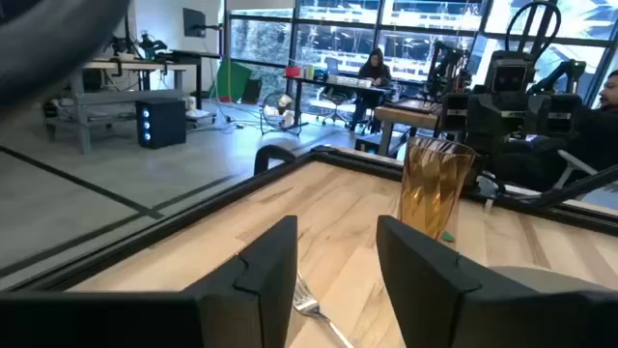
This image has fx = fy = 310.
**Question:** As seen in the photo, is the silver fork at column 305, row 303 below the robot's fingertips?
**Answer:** Yes.

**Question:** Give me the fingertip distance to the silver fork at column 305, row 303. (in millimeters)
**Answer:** Close to 252 millimetres.

